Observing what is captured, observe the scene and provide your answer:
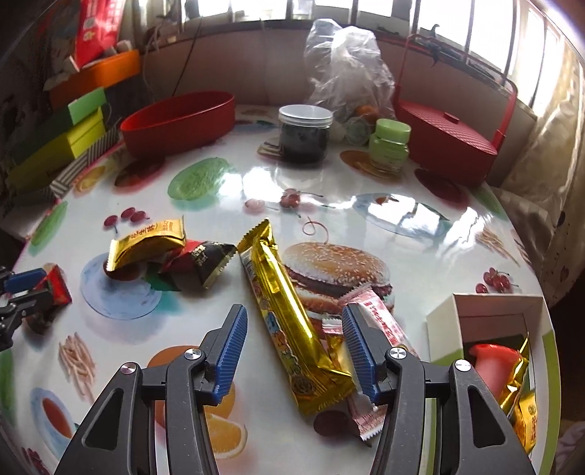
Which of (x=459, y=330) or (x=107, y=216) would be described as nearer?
(x=459, y=330)

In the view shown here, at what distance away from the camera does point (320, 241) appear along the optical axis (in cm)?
19.5

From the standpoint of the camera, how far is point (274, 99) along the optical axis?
47.1 cm

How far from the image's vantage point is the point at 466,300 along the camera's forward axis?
0.12m

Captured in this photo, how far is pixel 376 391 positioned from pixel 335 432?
0.238 ft

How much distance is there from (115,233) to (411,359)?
27.0cm

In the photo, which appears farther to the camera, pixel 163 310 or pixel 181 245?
pixel 181 245

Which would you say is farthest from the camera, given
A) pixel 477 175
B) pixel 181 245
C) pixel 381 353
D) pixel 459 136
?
pixel 477 175

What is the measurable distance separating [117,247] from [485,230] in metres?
0.42

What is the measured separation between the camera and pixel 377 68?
280 millimetres

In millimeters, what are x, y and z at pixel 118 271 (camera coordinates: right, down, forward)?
(-158, 28, 162)

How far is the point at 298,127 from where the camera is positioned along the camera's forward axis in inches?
10.32

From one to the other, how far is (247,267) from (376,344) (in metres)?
0.10

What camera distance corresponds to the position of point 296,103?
46.5 cm

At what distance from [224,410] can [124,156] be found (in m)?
0.41

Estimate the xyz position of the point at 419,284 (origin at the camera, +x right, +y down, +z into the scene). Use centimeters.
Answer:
(10.7, 3.9, 16.9)

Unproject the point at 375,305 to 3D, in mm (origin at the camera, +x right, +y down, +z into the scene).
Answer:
(54, 44, 137)

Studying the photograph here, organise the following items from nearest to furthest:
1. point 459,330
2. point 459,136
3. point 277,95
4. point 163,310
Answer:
point 459,330 < point 163,310 < point 459,136 < point 277,95

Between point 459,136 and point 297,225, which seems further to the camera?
point 459,136

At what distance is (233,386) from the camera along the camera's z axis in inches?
4.52

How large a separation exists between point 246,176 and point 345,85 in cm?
21.6

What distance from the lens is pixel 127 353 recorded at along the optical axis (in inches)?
4.63

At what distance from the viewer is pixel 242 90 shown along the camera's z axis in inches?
18.26
